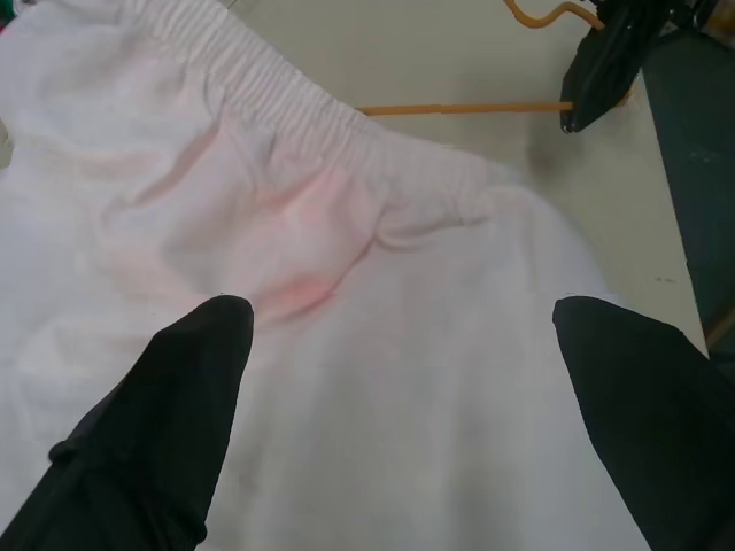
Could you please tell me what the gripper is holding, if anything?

Nothing, its fingers are open

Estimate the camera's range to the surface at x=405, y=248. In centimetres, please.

24.0 centimetres

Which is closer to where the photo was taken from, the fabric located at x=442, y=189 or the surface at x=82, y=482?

the surface at x=82, y=482

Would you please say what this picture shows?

A white garment with a gathered elastic waistband and pinkish patches lies on a pale surface, with a gripper's two dark fingers open over it.

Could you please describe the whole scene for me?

A rumpled white garment with a gathered waistband and some pinkish areas is spread over a pale tabletop. Two dark gripper fingers reach in from the lower left and lower right, spread apart. At the upper right there is a black object with an orange cord running by it, and a dark area lies beyond the edge of the table.

